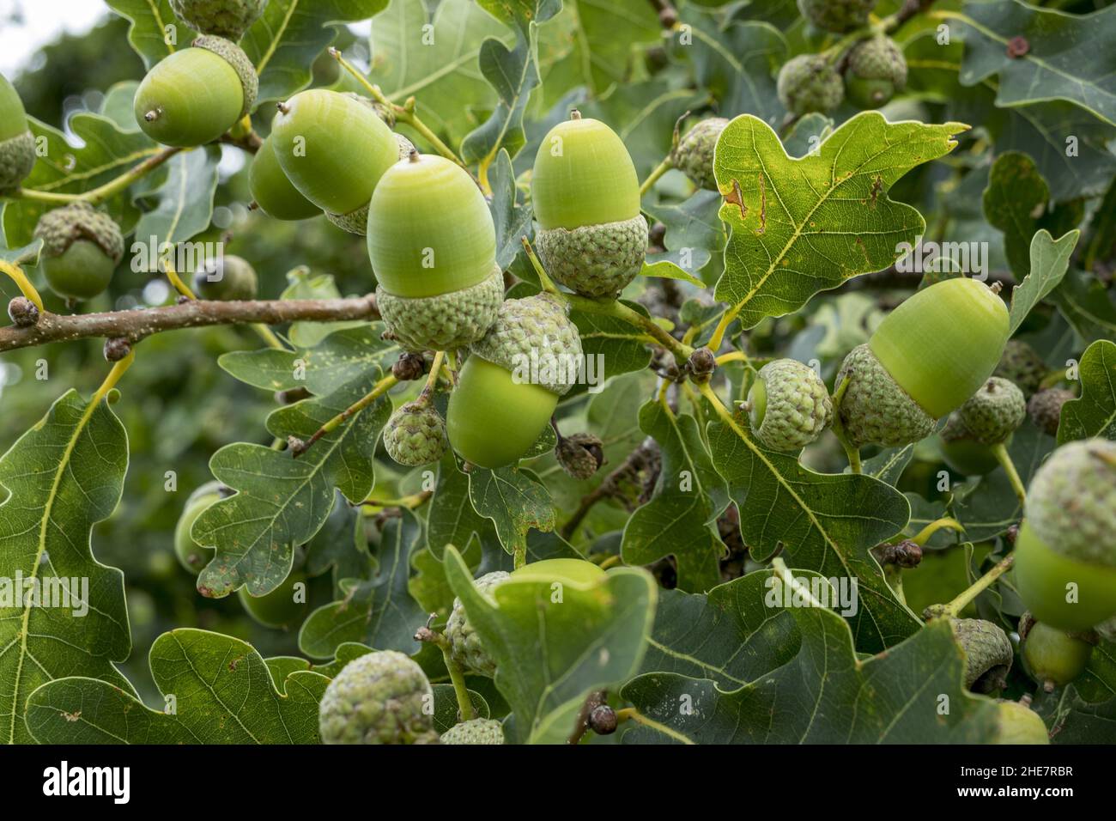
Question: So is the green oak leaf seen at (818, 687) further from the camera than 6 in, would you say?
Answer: yes

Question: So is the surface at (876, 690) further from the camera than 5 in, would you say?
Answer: yes

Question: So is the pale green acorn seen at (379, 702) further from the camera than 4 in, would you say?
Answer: yes

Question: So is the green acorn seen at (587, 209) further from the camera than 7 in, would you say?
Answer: yes

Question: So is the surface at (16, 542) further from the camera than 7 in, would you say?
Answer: yes

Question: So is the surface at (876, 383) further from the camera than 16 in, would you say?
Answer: no

